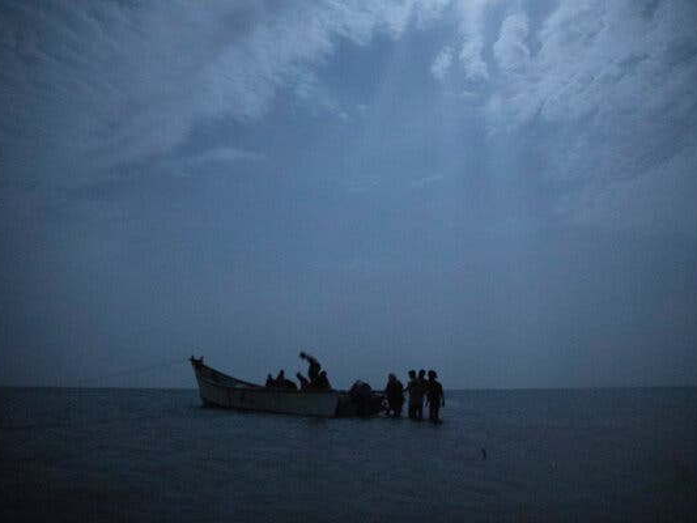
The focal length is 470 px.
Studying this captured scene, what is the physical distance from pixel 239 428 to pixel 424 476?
11.1 m

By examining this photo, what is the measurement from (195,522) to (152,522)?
546 millimetres

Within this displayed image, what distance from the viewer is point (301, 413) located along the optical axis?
23.6 meters

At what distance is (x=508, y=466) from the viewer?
10497mm

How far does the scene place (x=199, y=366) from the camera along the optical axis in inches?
1248

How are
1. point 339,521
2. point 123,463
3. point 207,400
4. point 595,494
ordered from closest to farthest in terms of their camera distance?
1. point 339,521
2. point 595,494
3. point 123,463
4. point 207,400

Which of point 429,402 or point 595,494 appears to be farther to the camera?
point 429,402

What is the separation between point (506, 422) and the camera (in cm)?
2375

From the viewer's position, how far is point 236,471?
9.51 meters

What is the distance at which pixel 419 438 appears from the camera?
15.1 meters

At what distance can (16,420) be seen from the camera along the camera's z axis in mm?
22340

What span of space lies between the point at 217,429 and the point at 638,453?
13964 mm

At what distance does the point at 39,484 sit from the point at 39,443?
6.59 metres

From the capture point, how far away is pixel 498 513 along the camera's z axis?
21.9 feet

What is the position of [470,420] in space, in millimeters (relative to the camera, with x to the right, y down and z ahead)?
(6667, 8772, 25425)

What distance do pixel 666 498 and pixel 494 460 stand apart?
405cm

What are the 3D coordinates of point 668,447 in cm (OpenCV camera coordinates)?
(955, 559, 1375)

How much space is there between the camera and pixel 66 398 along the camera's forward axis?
2329 inches

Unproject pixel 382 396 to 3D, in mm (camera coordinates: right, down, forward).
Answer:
(1786, 7158, 24382)

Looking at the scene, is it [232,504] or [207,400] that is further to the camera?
[207,400]

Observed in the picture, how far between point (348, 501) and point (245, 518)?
5.61ft

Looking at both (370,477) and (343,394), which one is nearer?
(370,477)

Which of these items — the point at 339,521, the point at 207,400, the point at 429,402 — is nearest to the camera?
the point at 339,521
